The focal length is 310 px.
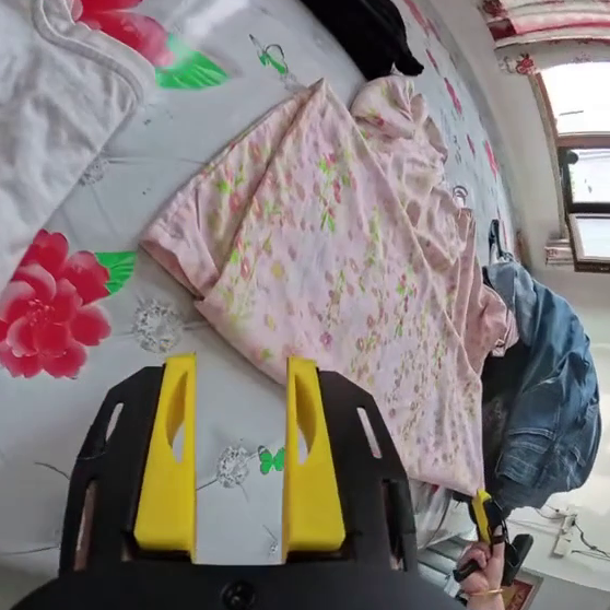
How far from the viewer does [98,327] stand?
15.3 cm

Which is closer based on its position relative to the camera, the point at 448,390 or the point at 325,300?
the point at 325,300

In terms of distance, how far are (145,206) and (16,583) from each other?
27.1cm

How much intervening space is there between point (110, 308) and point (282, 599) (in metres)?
0.17

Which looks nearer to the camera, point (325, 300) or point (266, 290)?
point (266, 290)

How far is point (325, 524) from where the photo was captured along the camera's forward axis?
5.9 centimetres

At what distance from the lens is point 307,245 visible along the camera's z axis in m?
0.29

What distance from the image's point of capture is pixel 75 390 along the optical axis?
13.7 cm

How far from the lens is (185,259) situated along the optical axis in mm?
194

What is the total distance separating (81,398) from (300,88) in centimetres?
36.7

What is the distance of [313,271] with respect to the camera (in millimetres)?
293

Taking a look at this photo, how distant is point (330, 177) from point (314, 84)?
13.0 centimetres

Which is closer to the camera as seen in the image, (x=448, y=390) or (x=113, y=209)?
(x=113, y=209)

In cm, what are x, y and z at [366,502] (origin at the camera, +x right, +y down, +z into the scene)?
(1.7, 4.7, 6.6)

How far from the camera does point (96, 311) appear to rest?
15.4 centimetres

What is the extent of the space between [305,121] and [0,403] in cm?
34.9

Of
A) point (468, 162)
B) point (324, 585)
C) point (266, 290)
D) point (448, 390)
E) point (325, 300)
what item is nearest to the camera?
point (324, 585)

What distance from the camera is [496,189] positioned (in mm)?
1408

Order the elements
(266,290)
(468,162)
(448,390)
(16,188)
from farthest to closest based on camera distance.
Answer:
(468,162) > (448,390) > (266,290) > (16,188)

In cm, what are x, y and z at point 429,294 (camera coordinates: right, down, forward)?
(20.5, -2.2, 49.6)

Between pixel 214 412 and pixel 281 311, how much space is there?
3.95 inches

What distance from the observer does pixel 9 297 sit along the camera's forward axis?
0.12 m

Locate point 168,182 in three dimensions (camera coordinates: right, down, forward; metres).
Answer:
(-0.090, -0.089, 0.194)
